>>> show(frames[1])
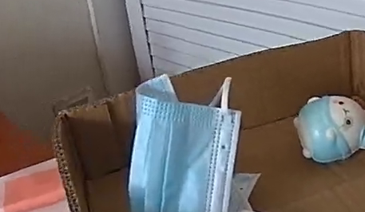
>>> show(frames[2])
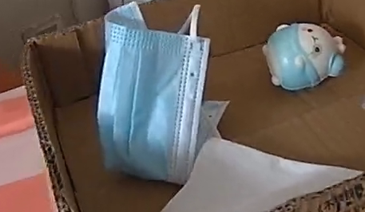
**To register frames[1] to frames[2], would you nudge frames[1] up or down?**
up

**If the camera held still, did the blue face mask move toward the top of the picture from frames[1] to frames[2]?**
yes

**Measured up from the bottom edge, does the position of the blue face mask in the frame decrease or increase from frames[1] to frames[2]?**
increase

